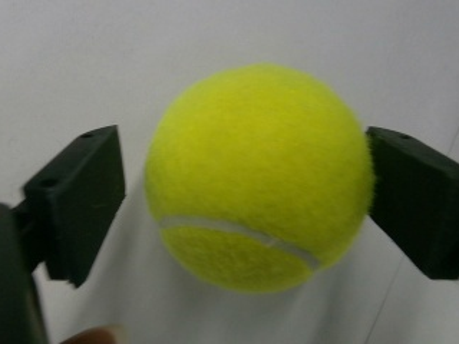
how wide would u say the tennis ball is
Use centimeters. Digits only.
5.2

I want to know how far the tennis ball is from the camera. Use centimeters. Digits only.
6.4

